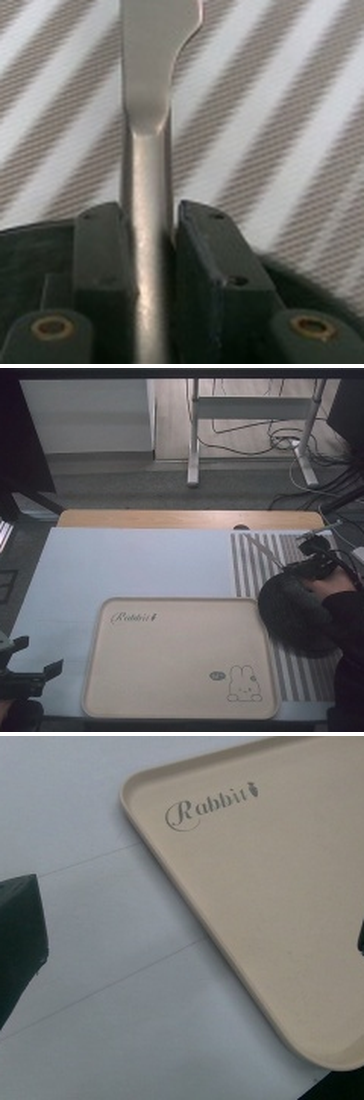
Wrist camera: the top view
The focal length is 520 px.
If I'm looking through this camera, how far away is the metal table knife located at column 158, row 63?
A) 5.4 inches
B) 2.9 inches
A)
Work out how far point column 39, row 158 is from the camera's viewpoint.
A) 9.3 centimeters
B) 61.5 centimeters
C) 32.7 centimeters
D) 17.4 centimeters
D)
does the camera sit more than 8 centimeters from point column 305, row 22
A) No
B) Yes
B)
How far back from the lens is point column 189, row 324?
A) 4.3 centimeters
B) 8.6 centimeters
B)
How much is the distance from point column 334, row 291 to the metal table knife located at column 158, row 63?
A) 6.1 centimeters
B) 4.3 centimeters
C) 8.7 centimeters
C)
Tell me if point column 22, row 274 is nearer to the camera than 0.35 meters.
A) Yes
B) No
A)
